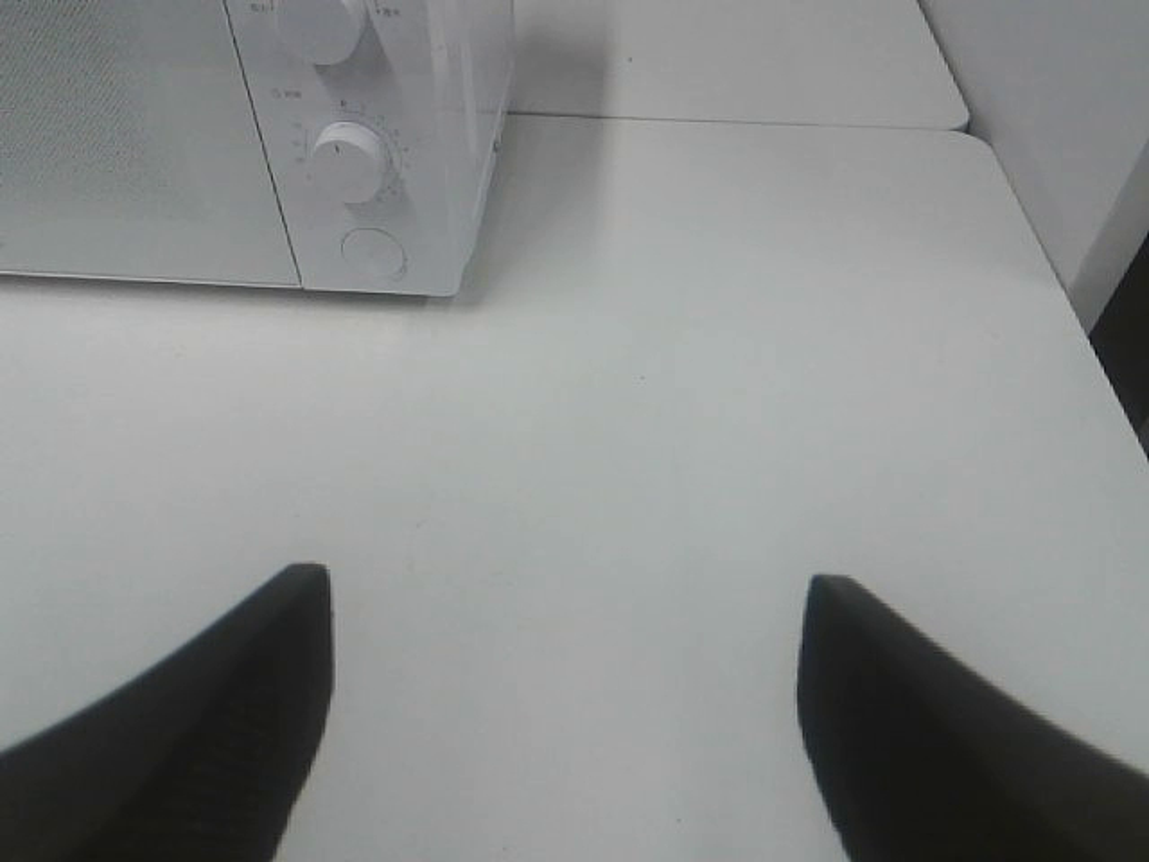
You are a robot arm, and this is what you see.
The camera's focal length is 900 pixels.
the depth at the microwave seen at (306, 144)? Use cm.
About 45.8 centimeters.
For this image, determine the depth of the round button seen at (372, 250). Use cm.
I'd say 50.5 centimeters.
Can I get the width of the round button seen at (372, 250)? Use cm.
Close to 3.4 centimeters.
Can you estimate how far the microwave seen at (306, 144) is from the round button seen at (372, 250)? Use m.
roughly 0.069 meters
